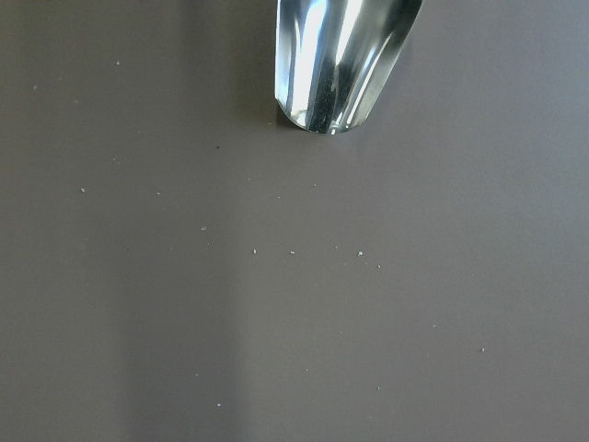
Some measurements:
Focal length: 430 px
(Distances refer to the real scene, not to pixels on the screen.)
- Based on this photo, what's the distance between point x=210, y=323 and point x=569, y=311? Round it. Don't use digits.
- twenty-eight centimetres
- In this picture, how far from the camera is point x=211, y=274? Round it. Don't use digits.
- thirty-three centimetres
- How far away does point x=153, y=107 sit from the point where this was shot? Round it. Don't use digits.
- thirty-two centimetres
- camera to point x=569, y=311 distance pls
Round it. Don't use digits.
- thirty-three centimetres
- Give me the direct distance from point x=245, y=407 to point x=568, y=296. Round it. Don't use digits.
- twenty-seven centimetres
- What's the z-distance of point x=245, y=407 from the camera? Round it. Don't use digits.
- thirty-three centimetres
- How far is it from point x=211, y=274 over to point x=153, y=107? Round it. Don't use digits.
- thirteen centimetres
